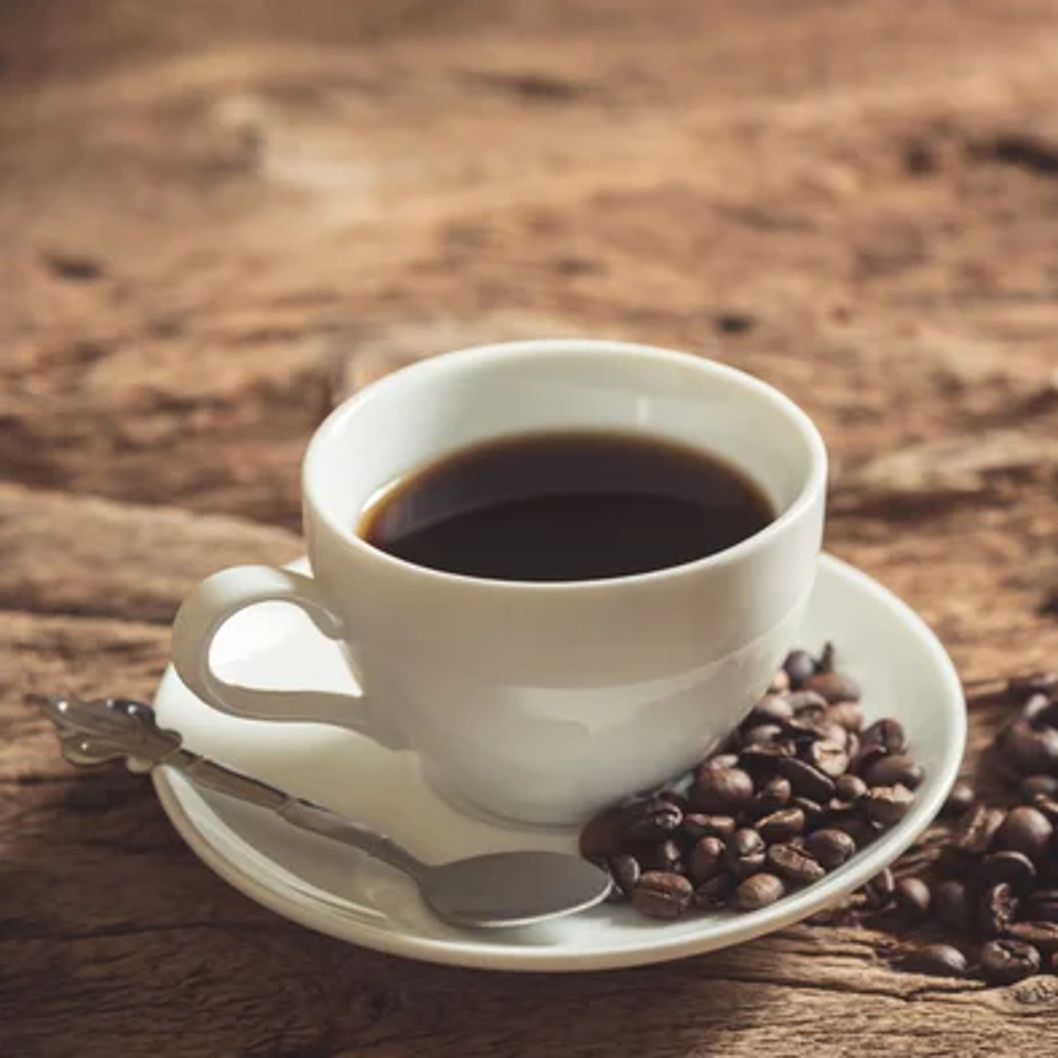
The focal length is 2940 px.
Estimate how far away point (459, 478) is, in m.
0.525
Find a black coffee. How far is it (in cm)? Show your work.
Position in the image: (569, 510)
Edge pixels: (360, 526), (767, 499)
Apparent size = √((767 - 360)² + (526 - 499)²) = 408 px
Physical size ≈ 7.2 cm
Distance = focal length × physical size / apparent size = 2940 × 7.2 / 408 = 51.9 cm
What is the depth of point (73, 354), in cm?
68.1
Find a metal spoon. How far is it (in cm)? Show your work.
Position in the image: (435, 885)
Edge pixels: (38, 703), (590, 906)
Apparent size = √((590 - 38)² + (906 - 703)²) = 588 px
Physical size ≈ 9.5 cm
Distance = focal length × physical size / apparent size = 2940 × 9.5 / 588 = 47.5 cm
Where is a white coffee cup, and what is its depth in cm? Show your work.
Position in the image: (523, 641)
Edge pixels: (175, 668), (823, 512)
Apparent size = √((823 - 175)² + (668 - 512)²) = 667 px
Physical size ≈ 11.0 cm
Distance = focal length × physical size / apparent size = 2940 × 11.0 / 667 = 48.5 cm
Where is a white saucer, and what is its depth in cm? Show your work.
Position in the image: (445, 831)
Edge pixels: (180, 831), (960, 751)
Apparent size = √((960 - 180)² + (831 - 751)²) = 784 px
Physical size ≈ 13.3 cm
Distance = focal length × physical size / apparent size = 2940 × 13.3 / 784 = 49.9 cm
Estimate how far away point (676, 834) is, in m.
0.486
